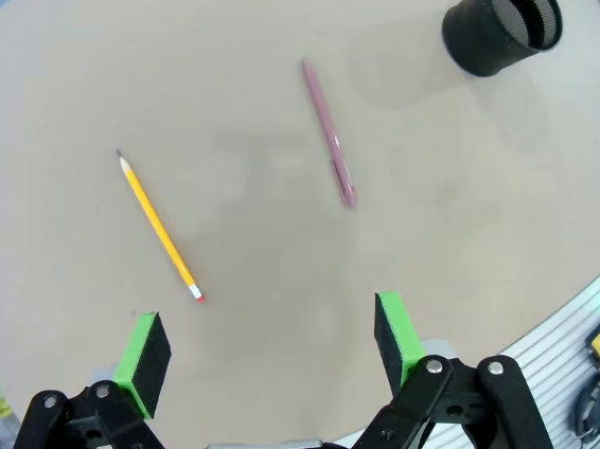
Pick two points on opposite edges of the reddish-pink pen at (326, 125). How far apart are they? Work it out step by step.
Physical span ~ 14.1 cm
Endpoints: (306, 59), (352, 206)
Span in the image = sqrt((352 - 306)**2 + (206 - 59)**2) = 154 px
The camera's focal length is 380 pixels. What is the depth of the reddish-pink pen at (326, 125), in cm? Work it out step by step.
Depth = focal length * physical span / span in the image = 380 * 14.1 / 154 = 34.8 cm
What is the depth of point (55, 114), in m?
0.343
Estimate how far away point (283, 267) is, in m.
0.349
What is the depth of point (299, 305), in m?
0.351
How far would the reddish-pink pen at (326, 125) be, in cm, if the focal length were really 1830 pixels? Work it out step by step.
Depth = focal length * physical span / span in the image = 1830 * 14.1 / 154 = 167.6 cm
